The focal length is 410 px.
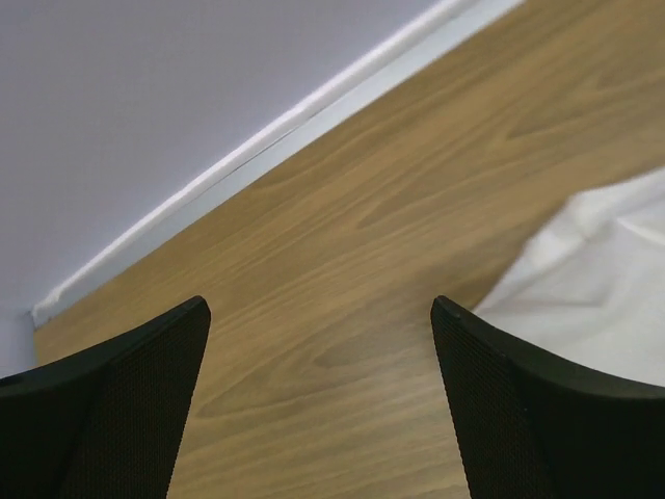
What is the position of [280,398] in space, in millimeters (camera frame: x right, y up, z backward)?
(-37, -97, -274)

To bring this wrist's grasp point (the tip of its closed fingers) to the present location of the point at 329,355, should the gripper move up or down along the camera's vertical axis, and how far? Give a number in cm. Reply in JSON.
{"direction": "down", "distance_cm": 4.5}

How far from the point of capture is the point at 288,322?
275mm

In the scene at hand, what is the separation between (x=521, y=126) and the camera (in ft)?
0.693

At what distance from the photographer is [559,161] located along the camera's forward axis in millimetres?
201

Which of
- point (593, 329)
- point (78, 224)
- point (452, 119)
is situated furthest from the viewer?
point (78, 224)

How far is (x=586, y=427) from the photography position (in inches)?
2.27

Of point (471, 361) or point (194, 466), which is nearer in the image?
point (471, 361)

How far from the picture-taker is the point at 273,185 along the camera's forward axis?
291mm

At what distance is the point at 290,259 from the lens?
27.8cm

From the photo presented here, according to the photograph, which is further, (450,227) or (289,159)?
(289,159)

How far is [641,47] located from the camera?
0.188 metres

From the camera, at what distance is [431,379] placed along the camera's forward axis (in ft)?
0.735

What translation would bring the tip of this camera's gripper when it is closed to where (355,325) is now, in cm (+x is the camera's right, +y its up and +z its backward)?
(1.9, -2.5, -10.1)

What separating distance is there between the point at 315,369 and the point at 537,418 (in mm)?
202

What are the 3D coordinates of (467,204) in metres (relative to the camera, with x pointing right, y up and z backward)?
(0.072, 0.027, -0.222)

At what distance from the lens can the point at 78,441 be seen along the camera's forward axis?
0.075 m

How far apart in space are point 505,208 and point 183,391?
0.175 m

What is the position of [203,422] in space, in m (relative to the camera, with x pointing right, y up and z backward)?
(-0.101, -0.128, -0.308)

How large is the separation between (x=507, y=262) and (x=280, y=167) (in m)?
0.165

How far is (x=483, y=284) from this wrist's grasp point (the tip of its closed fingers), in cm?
10.7

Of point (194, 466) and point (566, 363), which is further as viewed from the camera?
point (194, 466)

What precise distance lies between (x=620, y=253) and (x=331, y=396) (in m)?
0.175

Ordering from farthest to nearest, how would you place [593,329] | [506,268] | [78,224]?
[78,224], [506,268], [593,329]

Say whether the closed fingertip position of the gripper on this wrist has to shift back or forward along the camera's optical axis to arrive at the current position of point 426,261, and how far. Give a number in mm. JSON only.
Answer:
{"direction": "forward", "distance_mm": 82}

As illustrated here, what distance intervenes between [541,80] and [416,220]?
9.6 centimetres

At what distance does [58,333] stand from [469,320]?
45.3cm
